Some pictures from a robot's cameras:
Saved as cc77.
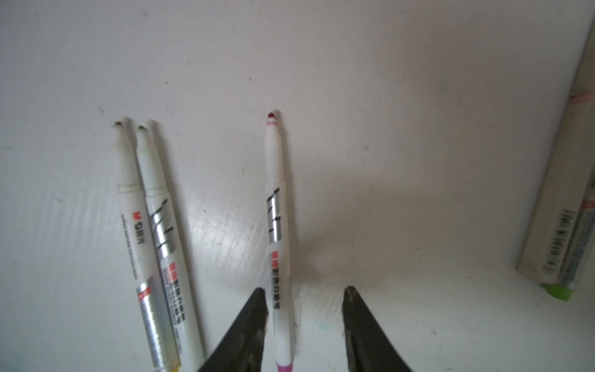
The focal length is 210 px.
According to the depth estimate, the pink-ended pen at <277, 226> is 10.9 cm from the camera.
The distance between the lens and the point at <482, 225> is 12.1 cm.
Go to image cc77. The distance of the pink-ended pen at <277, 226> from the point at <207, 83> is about 7.5 cm.
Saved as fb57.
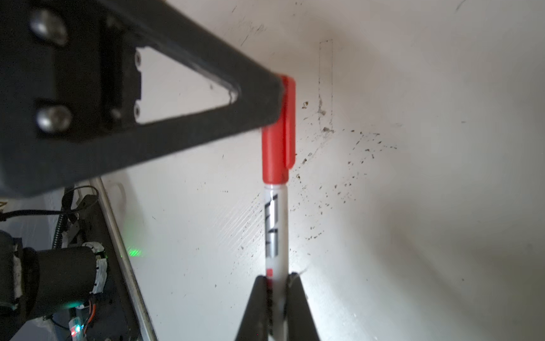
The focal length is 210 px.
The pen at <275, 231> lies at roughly 9.0 cm from the camera.
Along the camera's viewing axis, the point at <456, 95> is 14.6 cm out.
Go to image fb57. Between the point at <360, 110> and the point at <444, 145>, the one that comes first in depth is the point at <444, 145>.
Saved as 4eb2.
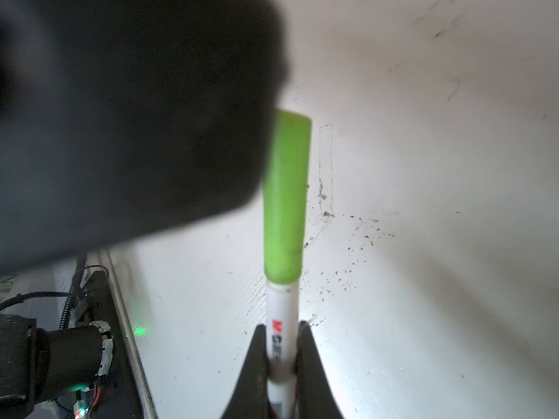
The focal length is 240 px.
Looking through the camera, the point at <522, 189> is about 14.6 cm away.
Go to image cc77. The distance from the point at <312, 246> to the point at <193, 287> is 6.9 cm.
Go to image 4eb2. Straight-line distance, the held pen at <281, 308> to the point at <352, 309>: 11.8 cm.
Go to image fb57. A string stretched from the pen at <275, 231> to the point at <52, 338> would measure 39.0 cm.
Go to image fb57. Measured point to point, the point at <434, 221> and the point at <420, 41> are 12.5 cm apart.
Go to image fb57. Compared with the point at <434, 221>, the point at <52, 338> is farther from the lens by 14.1 cm.
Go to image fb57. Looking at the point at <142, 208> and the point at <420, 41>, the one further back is the point at <142, 208>.
